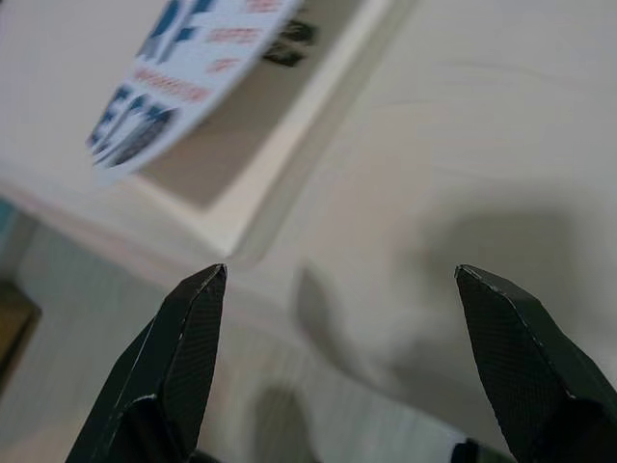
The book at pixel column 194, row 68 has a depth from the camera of 173 millimeters.
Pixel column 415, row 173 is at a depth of 147 millimeters.
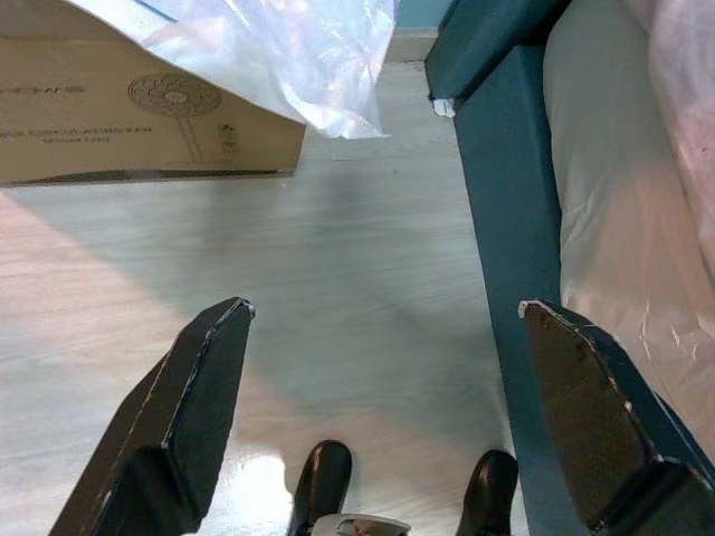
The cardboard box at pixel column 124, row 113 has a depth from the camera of 468 millimeters.
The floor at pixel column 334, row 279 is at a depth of 711 millimeters.
